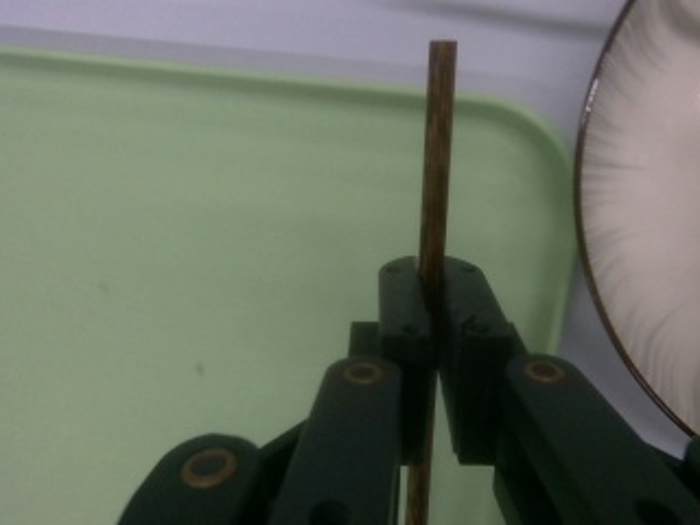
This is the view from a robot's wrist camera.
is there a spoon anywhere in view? no, no spoon
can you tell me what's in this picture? a dark gripper is holding a thin brown wooden stick, like a chopstick, over a light green tray, with part of a white dark-rimmed plate on the right.
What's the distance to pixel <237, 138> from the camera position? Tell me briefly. Approximately 17.9 centimeters.
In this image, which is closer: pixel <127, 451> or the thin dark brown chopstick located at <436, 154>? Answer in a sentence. The thin dark brown chopstick located at <436, 154> is closest.
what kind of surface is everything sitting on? a pale, whitish-lavender surface
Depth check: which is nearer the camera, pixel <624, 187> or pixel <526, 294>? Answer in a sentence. Pretty sure it's pixel <624, 187>.
